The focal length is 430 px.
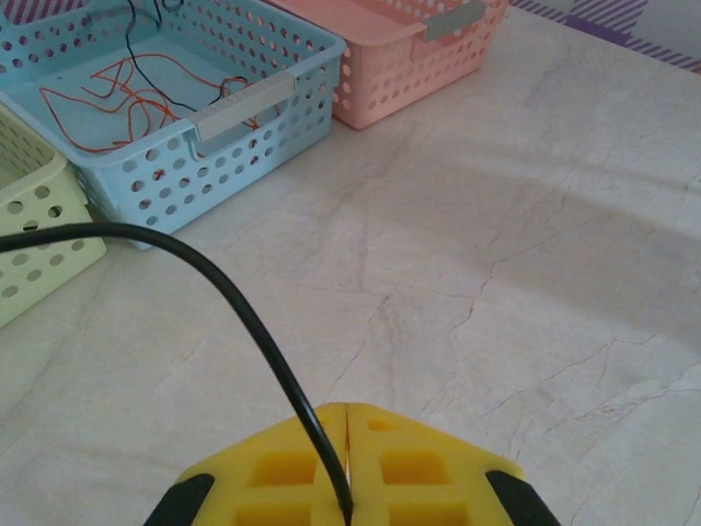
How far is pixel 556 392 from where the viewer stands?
24.1cm

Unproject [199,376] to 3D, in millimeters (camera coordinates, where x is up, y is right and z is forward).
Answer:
(-63, -81, 242)

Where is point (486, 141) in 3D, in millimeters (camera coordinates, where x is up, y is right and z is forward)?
(110, 128, 385)

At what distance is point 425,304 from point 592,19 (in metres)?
0.56

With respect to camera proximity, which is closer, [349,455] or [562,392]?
[349,455]

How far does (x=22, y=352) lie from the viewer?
0.25 m

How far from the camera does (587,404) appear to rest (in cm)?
23.7

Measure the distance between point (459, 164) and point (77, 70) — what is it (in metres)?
0.39

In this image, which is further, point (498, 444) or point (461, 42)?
point (461, 42)

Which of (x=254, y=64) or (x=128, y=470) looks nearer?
(x=128, y=470)

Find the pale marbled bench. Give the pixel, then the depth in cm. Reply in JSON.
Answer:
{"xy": [526, 252], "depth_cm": 30.5}

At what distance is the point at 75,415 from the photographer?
0.742ft

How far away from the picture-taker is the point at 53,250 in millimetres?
254

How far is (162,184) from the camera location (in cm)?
26.8

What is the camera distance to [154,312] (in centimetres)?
26.6

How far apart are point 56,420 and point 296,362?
12.9cm

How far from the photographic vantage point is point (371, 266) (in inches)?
11.56

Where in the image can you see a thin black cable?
[253,323]

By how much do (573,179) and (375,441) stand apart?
354mm
